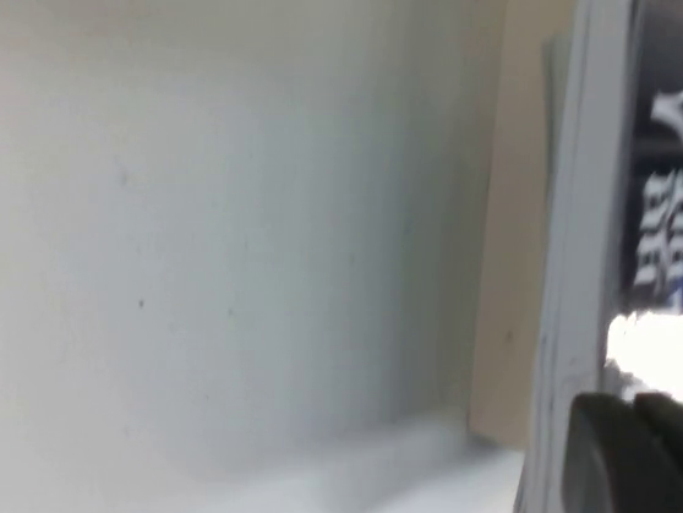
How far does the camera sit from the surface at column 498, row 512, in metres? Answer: About 0.296 metres from the camera.
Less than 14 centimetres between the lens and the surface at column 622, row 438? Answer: yep
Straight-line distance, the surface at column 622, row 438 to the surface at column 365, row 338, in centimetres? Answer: I get 14.4 centimetres.
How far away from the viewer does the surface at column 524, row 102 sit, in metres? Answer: That's 0.268 metres.
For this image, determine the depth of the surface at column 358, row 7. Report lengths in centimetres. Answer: Looks like 22.6 centimetres.
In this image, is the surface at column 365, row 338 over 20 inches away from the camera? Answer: nope
